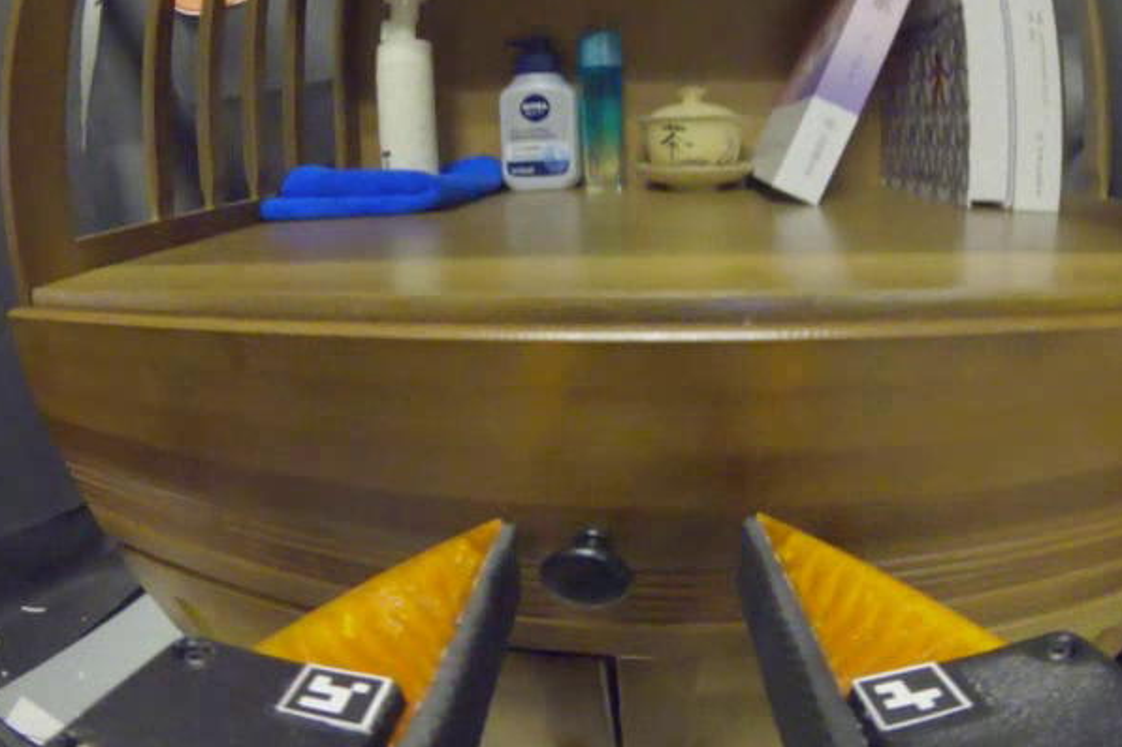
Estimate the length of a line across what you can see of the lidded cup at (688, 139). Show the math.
True size ≈ 7.1 cm
Edges: (642, 139), (744, 139)
Size in pixels = 744 - 642 = 102 px
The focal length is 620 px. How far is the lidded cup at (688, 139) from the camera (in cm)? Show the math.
Depth = focal length * true size / size in pixels = 620 * 7.1 / 102 = 43.2 cm
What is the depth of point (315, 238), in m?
0.278
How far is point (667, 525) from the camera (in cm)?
16.1
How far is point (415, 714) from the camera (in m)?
0.068
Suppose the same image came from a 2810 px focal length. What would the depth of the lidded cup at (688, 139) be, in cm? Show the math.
Depth = focal length * true size / size in pixels = 2810 * 7.1 / 102 = 195.6 cm
